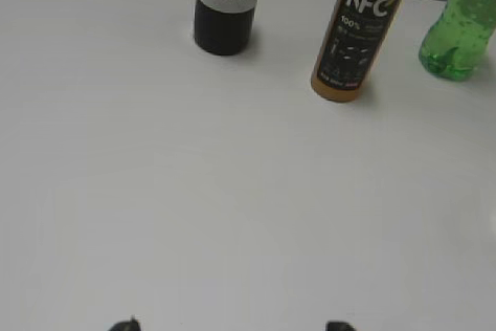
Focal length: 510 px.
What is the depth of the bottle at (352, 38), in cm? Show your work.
Physical size ≈ 4.9 cm
Endpoints: (327, 30), (379, 47)
Size in the image = √((379 - 327)² + (47 - 30)²) = 55 px
Distance from the camera = focal length · physical size / size in the image = 510 · 4.9 / 55 = 45.4 cm
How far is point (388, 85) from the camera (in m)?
0.540
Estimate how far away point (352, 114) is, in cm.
50.7
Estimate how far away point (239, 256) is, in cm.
39.6
